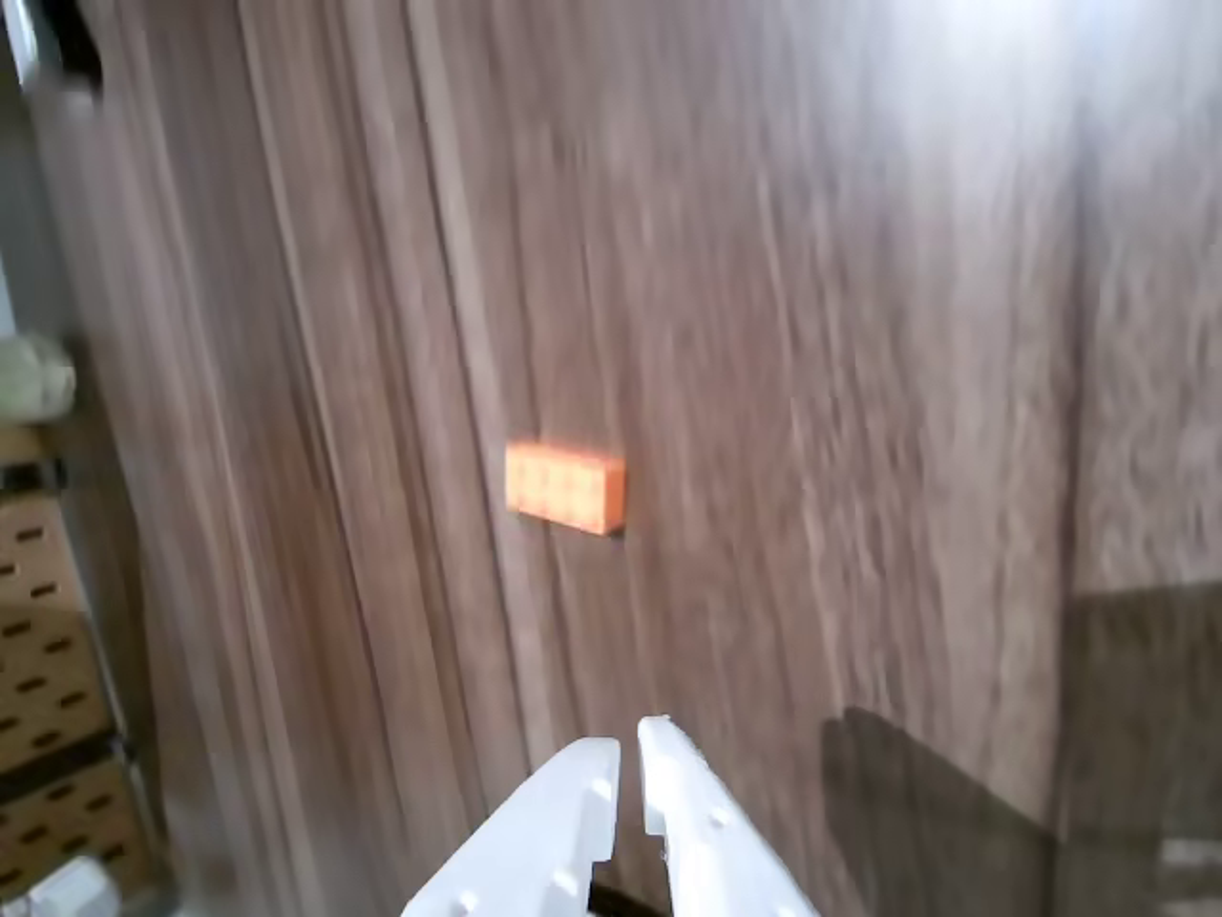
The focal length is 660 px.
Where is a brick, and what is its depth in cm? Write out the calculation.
Position in the image: (566, 484)
Opposite edges: (555, 523), (574, 449)
Size in the image = √((574 - 555)² + (523 - 449)²) = 76 px
Real size ≈ 1.9 cm
Depth = focal length × real size / size in the image = 660 × 1.9 / 76 = 16.5 cm
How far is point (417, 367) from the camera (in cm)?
20.0
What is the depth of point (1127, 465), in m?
0.099
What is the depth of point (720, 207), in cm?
13.2
